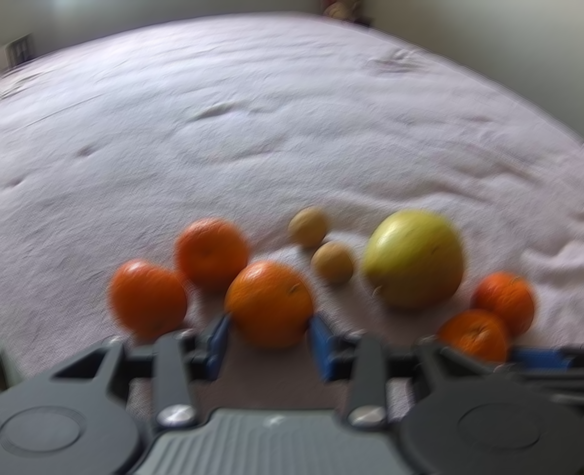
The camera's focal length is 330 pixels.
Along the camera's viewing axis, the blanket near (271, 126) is 353 mm out.
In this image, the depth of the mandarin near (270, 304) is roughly 140 mm.
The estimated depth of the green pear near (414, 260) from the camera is 166 mm.
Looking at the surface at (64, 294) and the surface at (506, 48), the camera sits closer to the surface at (64, 294).
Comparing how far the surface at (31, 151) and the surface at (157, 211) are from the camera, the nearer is the surface at (157, 211).
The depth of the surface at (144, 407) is 136 mm.
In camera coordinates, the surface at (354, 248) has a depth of 227 mm.
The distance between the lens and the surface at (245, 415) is 61 mm.
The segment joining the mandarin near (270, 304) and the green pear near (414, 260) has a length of 81 mm.
